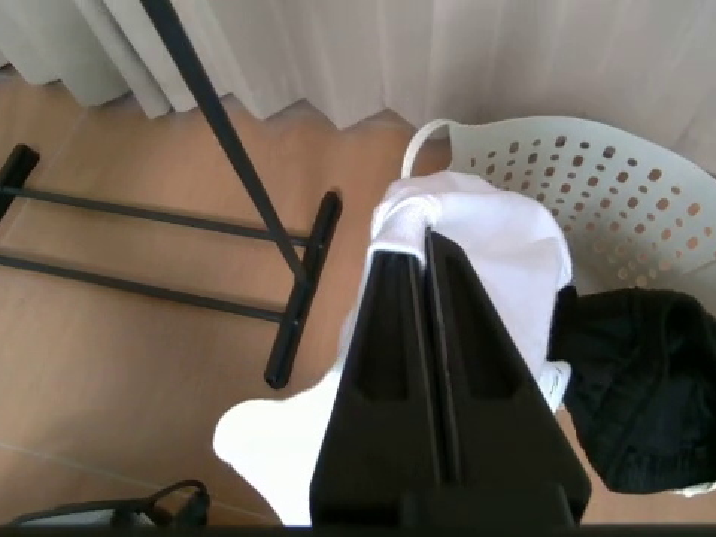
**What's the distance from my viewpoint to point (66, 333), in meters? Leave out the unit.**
0.976

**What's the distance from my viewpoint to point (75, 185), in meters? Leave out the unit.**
1.132

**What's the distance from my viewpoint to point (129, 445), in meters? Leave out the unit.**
0.867

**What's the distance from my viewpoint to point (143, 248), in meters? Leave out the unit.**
1.039

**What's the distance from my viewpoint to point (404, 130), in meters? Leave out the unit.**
1.086

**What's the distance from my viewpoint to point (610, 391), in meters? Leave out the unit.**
0.486

